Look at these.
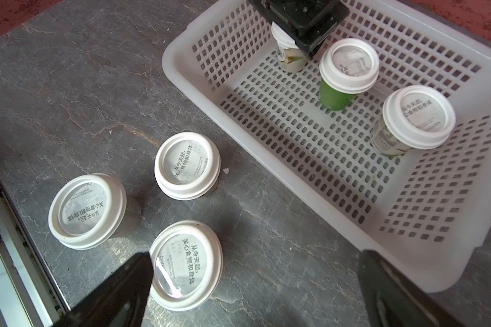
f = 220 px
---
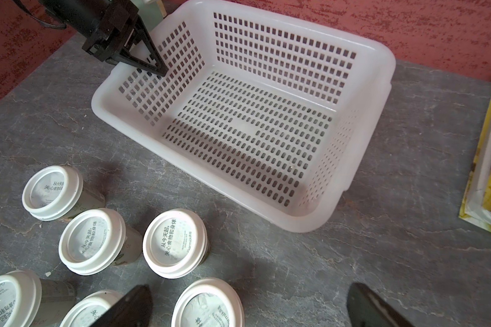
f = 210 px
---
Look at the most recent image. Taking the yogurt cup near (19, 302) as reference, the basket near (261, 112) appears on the right side in the photo.
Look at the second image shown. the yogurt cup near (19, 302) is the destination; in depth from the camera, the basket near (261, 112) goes closer
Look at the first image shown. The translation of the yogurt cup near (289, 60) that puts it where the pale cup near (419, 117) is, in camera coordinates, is 13.6 cm right, 8.8 cm down and 8.1 cm back.
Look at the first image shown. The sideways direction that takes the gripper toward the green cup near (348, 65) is right.
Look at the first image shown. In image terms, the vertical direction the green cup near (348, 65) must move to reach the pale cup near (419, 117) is down.
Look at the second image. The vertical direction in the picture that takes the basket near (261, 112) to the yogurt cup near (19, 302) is down.
